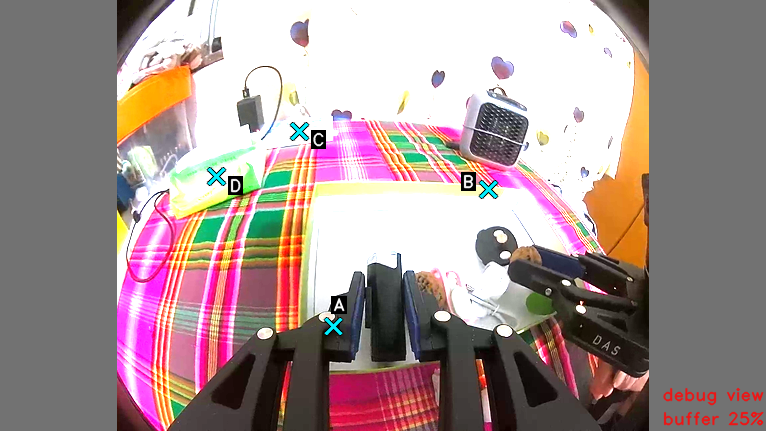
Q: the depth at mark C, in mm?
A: 292
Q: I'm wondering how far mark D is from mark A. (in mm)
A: 224
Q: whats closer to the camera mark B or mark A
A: mark A
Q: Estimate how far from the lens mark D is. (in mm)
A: 175
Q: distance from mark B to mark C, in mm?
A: 292
